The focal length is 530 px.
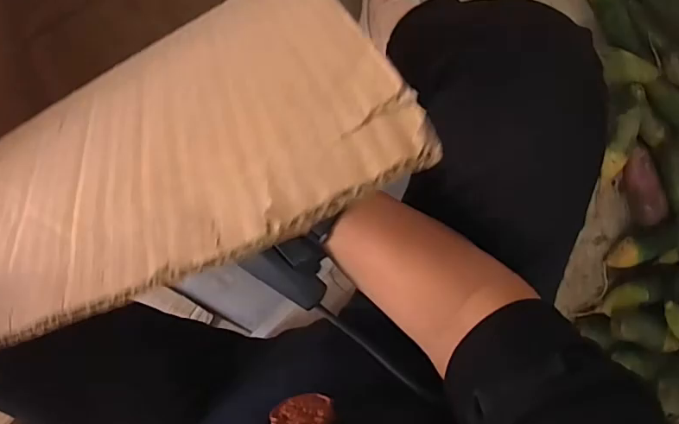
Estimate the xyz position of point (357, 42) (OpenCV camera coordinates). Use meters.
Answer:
(0.008, -0.059, 0.181)

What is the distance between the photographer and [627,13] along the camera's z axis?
70.2 centimetres

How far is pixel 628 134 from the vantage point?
0.712 metres

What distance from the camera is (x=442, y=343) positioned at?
337 millimetres

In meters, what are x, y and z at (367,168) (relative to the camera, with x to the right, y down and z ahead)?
(0.008, -0.012, 0.148)

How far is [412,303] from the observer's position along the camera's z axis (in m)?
0.341

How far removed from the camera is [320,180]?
0.150m

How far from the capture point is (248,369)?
482mm

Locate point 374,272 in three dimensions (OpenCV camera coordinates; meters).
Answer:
(0.024, 0.040, 0.353)

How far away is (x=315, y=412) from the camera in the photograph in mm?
284

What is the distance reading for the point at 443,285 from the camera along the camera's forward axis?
324mm

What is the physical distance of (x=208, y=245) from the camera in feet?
0.492
